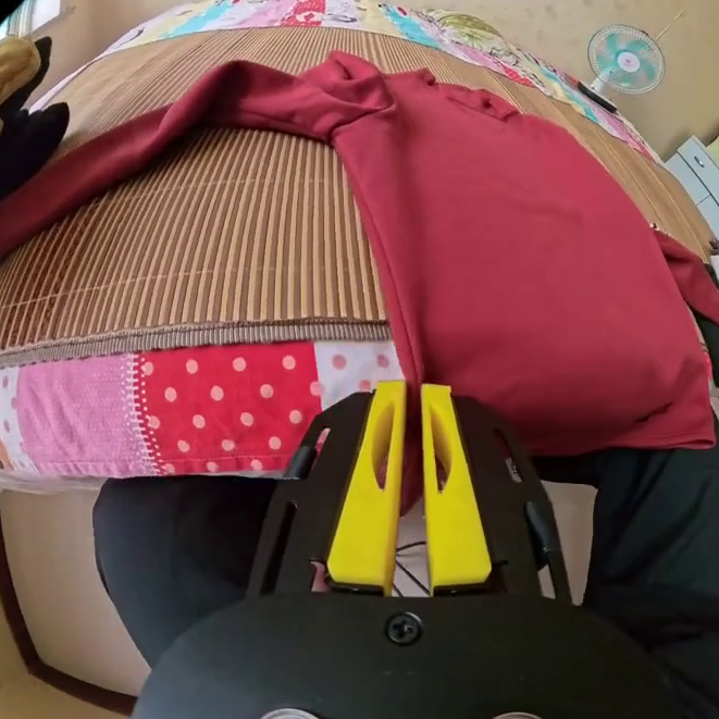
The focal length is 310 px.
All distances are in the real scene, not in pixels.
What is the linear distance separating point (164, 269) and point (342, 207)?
15.8 cm

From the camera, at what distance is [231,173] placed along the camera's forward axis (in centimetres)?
26.8

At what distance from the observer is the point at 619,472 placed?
368 mm

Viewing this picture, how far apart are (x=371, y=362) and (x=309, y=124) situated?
275 millimetres

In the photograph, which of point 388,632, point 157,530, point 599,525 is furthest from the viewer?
point 599,525

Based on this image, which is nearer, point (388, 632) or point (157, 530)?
point (388, 632)

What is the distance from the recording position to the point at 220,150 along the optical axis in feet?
0.931

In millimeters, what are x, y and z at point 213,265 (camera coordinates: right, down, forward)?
(-114, -73, 223)

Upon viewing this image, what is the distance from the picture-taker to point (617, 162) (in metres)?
0.584

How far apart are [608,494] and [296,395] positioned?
20.54 inches

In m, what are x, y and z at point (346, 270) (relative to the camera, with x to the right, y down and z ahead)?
(-0.011, -0.068, 0.233)

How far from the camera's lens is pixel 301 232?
246 millimetres

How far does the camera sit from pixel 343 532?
6.7 cm

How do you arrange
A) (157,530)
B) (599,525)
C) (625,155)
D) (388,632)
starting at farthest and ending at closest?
(625,155) > (599,525) > (157,530) > (388,632)

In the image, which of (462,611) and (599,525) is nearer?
(462,611)

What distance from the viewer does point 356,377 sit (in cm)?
21.2

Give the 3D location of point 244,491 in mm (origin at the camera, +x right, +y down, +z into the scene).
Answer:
(-95, 100, 223)

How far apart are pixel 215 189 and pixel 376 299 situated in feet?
0.640

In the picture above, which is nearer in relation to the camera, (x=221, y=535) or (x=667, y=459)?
(x=221, y=535)

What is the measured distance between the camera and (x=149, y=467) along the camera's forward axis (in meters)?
0.191

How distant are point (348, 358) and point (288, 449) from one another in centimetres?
7.7

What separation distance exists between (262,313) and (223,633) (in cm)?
19.1

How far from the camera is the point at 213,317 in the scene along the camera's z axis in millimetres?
204
